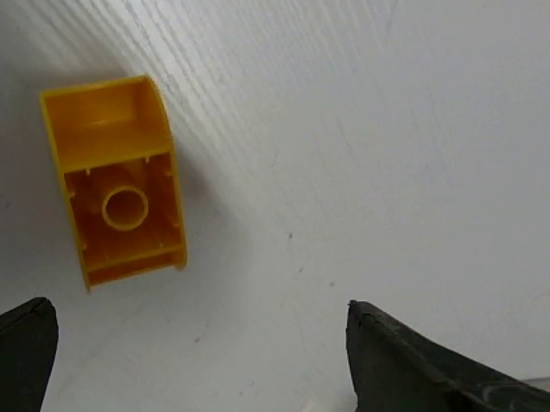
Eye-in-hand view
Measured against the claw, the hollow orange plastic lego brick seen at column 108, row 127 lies left.
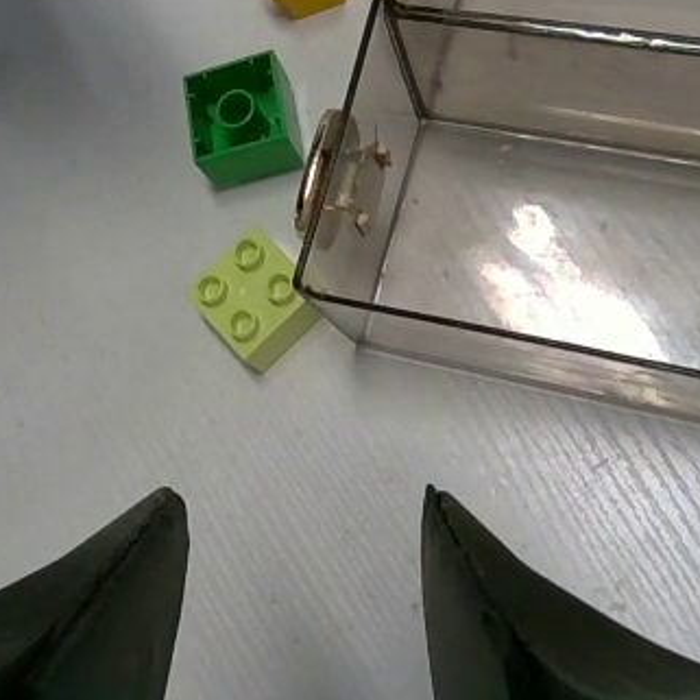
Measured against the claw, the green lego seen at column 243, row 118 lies left.
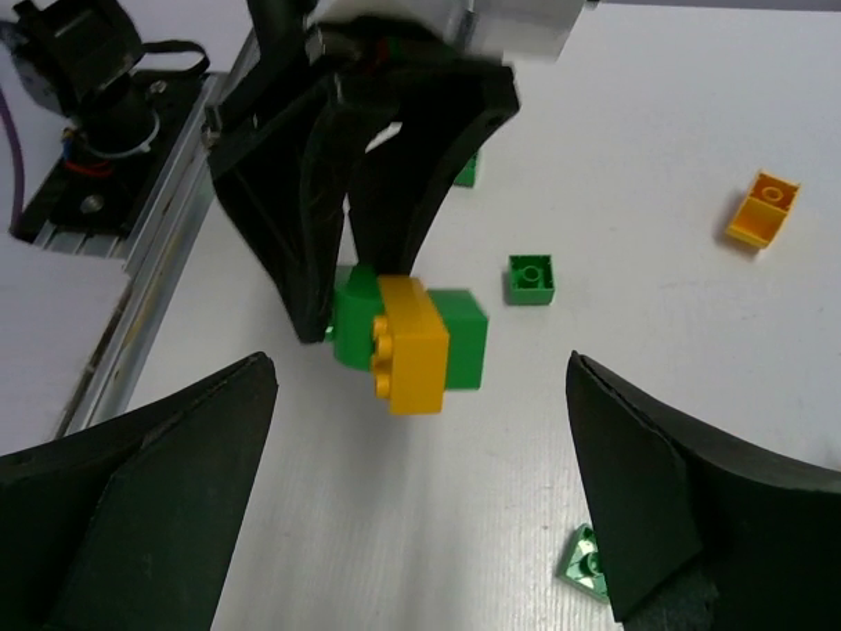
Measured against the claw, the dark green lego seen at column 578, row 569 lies right.
